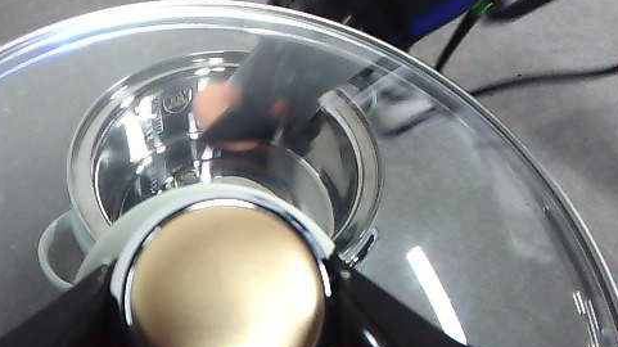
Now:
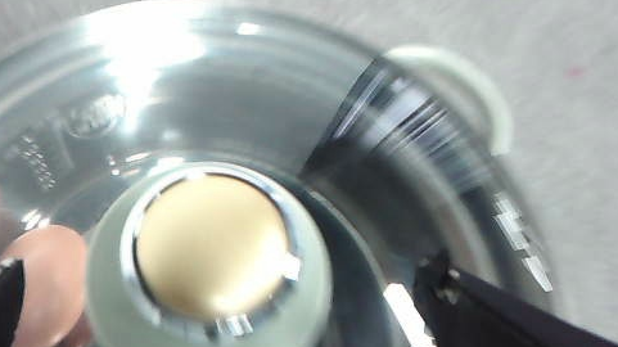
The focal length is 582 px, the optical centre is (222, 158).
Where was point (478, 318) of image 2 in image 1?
on the gripper
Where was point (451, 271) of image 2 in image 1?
on the gripper
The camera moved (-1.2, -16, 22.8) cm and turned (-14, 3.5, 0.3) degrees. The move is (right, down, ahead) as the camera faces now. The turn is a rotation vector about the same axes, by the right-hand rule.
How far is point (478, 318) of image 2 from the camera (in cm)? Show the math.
Match in image 1: it moves with the camera, so can't triangulate
Depth ~ 10.7 cm
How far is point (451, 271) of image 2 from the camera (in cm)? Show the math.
Match in image 1: it moves with the camera, so can't triangulate
Depth ~ 11.9 cm
